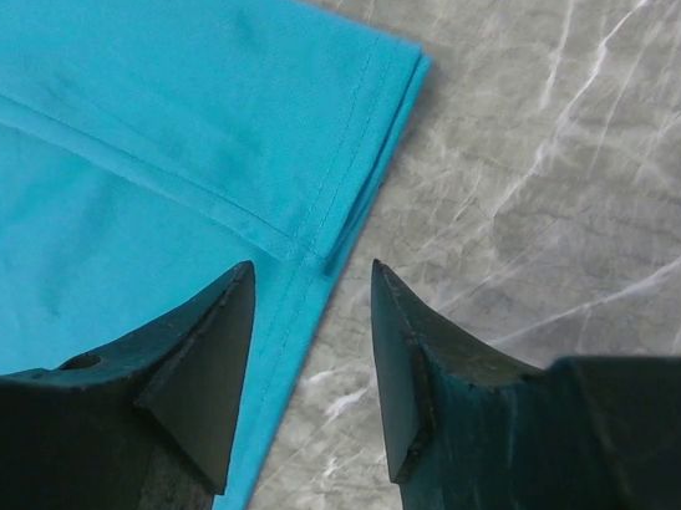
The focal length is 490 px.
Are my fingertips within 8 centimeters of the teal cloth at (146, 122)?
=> No.
